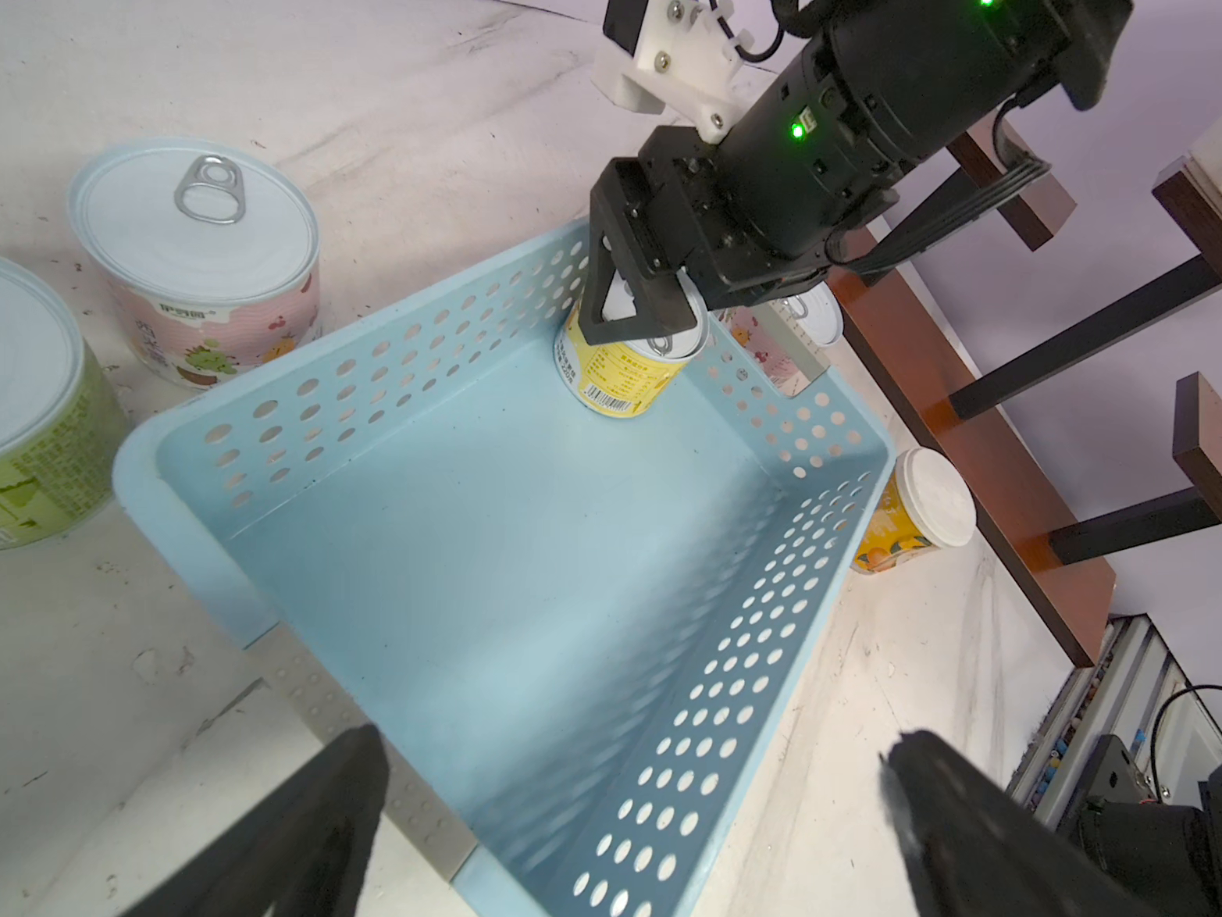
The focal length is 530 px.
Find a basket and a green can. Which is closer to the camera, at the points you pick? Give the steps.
Basket: pixel (529, 580), depth: about 26.6 cm
Green can: pixel (19, 424), depth: about 15.3 cm
Comparison: 15.3 < 26.6
Closer: green can
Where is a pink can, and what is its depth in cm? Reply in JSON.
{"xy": [196, 226], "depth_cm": 19.9}
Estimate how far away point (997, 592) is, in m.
0.468
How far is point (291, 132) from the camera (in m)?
0.304
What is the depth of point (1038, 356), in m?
0.467
